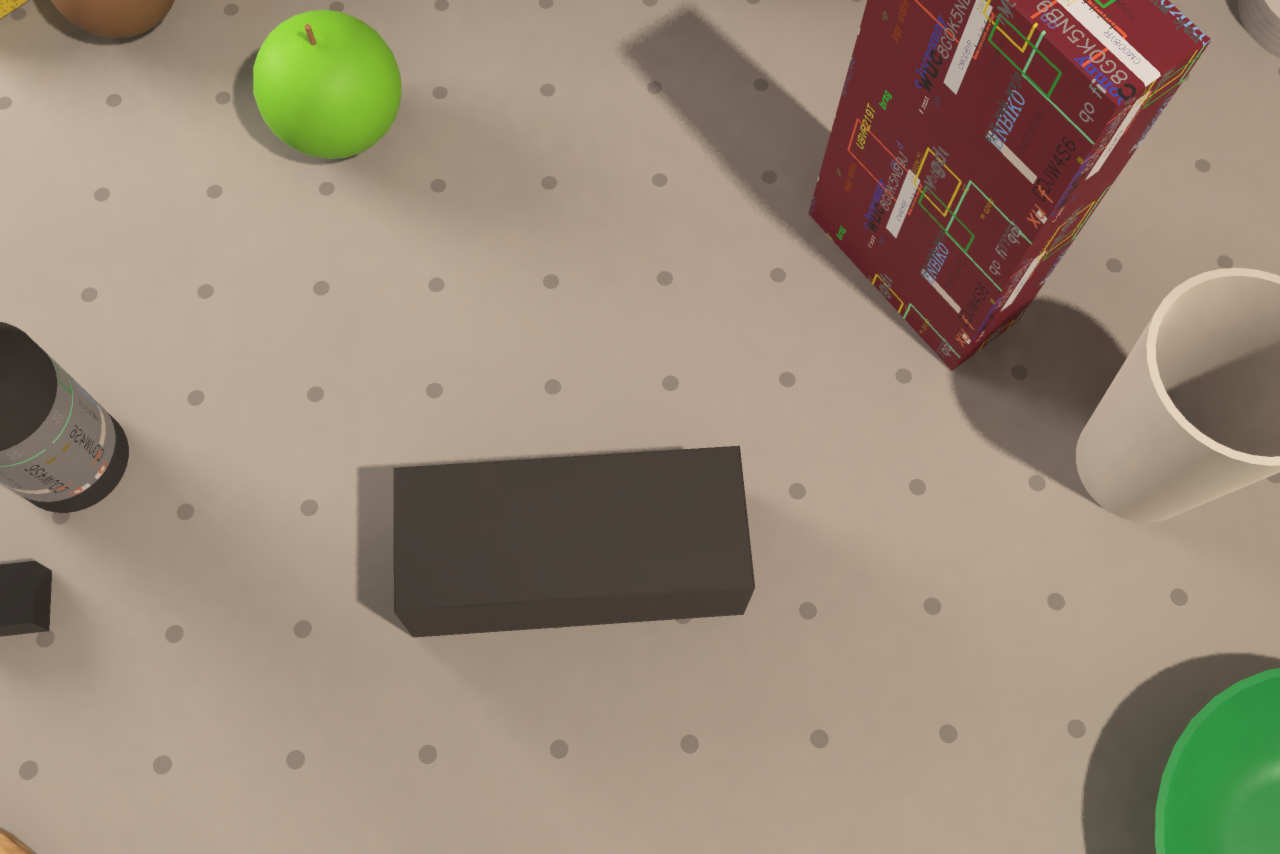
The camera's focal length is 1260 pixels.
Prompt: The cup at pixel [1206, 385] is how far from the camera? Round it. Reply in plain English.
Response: It's about 49 centimeters away.

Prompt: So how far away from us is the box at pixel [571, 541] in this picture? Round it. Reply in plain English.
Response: Around 45 centimeters.

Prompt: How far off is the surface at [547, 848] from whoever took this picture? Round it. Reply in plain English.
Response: 45 centimeters.

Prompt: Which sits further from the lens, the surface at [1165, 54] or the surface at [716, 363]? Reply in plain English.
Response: The farther one is the surface at [716, 363].

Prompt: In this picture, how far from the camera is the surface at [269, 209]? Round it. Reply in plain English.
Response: Maybe 55 centimeters.

